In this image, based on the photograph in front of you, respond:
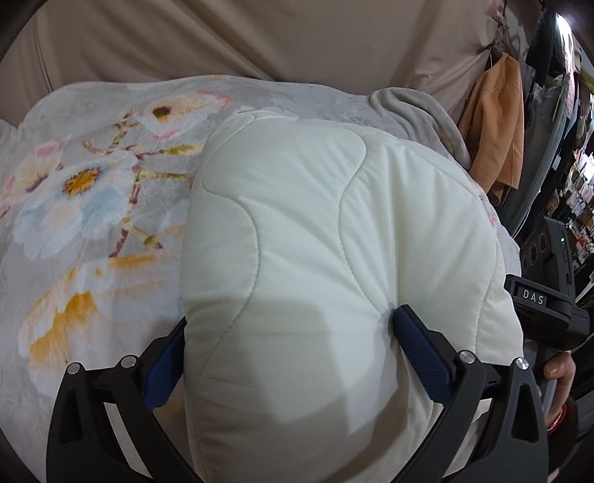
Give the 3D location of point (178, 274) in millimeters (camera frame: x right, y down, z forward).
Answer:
(-101, 28, 179)

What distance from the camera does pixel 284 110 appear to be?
15.83 inches

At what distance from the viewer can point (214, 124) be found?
1.098 ft

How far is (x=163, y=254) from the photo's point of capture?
0.613 feet

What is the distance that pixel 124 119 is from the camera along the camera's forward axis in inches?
11.91

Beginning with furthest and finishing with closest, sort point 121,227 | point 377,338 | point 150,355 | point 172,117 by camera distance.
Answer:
point 172,117, point 121,227, point 377,338, point 150,355

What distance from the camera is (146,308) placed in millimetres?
152

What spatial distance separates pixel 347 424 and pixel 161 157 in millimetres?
359

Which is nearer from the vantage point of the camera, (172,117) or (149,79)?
(172,117)

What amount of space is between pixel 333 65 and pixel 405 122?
0.25 meters

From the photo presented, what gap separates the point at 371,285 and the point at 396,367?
45 millimetres

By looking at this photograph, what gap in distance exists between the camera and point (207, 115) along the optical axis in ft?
1.12

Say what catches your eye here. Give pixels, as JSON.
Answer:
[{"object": "grey floral blanket", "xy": [89, 194]}, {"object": "orange garment", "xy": [495, 122]}, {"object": "cream quilted padded garment", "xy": [315, 243]}, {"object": "beige sheet", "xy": [258, 35]}]

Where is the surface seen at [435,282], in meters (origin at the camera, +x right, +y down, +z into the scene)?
(0.082, 0.024, 0.118)

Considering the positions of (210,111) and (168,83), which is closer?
(210,111)

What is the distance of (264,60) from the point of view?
44.7 centimetres

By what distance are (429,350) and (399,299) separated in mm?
47

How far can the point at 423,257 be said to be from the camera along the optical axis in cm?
12.4
